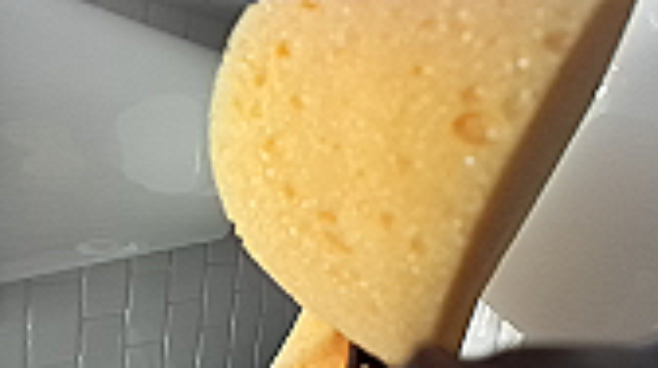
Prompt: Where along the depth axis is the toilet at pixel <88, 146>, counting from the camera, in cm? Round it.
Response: 47cm

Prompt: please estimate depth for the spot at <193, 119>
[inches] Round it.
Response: 22in

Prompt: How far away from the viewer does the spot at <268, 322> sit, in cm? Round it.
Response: 94cm

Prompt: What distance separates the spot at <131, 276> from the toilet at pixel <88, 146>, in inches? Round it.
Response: 14in

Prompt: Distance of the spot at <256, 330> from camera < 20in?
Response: nope

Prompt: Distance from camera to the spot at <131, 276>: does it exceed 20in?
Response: yep

